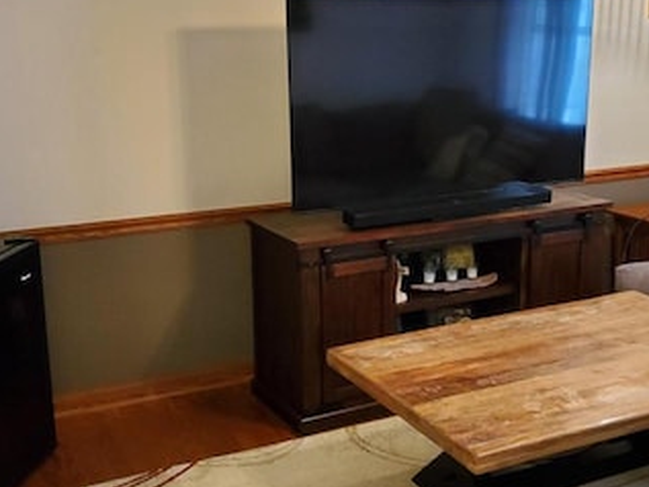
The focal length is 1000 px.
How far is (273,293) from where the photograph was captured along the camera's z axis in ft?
12.6

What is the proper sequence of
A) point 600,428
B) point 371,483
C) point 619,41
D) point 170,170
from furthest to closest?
point 619,41 > point 170,170 > point 371,483 > point 600,428

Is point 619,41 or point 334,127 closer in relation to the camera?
point 334,127

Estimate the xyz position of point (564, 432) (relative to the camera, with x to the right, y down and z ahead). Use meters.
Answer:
(0.60, 0.48, 2.47)

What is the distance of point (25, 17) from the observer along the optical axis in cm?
357

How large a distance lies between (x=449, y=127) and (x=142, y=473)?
1746 mm

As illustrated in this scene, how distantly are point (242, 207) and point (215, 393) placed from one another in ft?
2.50

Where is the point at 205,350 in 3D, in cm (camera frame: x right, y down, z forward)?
(-48, 44, 413)

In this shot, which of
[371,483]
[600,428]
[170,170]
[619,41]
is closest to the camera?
[600,428]

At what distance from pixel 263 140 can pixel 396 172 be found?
0.56 m

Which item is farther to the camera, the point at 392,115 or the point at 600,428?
the point at 392,115

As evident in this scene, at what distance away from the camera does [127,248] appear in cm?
390

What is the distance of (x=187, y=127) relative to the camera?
153 inches

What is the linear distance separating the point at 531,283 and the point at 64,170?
1888mm

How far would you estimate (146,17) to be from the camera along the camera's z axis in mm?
3742

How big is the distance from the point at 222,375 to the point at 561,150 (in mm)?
1733

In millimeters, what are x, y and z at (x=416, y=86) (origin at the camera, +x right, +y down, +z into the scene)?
(359, -609, 3848)

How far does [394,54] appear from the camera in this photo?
148 inches

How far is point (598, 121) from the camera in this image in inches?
187

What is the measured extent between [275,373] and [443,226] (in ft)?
2.84

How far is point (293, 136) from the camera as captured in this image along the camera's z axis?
12.1 feet

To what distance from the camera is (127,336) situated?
398cm
